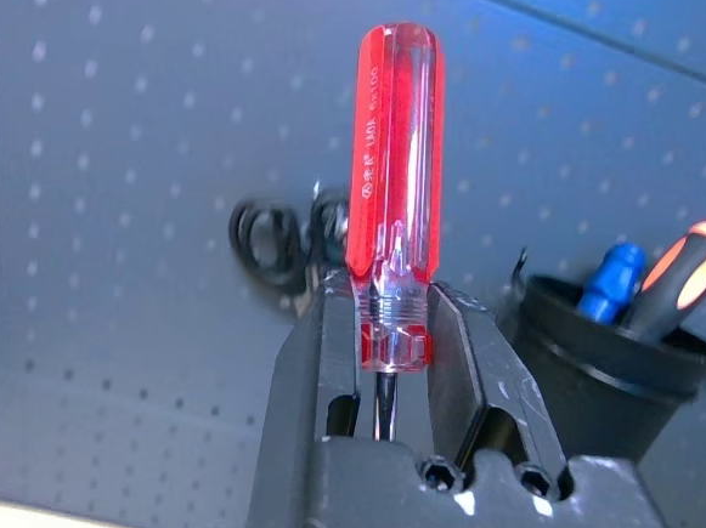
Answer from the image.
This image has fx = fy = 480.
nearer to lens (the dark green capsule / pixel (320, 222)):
not found
nearer of pixel (452, 121) and pixel (204, 351):
pixel (452, 121)
